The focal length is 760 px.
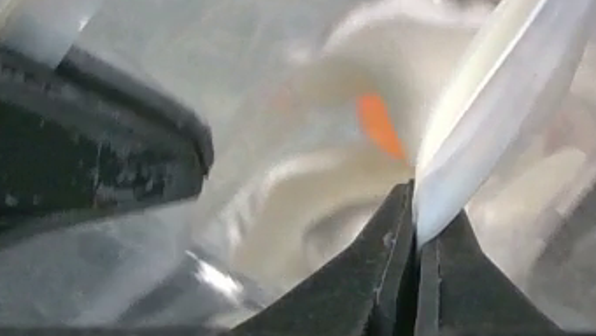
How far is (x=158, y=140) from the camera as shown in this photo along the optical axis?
0.137 m

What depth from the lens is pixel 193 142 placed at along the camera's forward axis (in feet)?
0.467

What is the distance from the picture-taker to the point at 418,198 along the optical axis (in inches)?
5.12

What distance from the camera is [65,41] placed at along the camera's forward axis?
135 mm

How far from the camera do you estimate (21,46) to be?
129 mm

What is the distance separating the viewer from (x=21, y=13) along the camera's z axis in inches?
5.08

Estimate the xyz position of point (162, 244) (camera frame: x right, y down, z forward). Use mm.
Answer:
(-73, 42, 456)

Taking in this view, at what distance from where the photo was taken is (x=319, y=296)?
0.093 m

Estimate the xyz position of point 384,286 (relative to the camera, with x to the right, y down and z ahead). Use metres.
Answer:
(0.011, 0.015, 0.095)

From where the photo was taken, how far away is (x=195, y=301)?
44.7 centimetres

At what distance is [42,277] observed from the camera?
484 mm

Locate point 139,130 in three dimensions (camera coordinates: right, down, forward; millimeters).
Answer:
(-26, -7, 135)
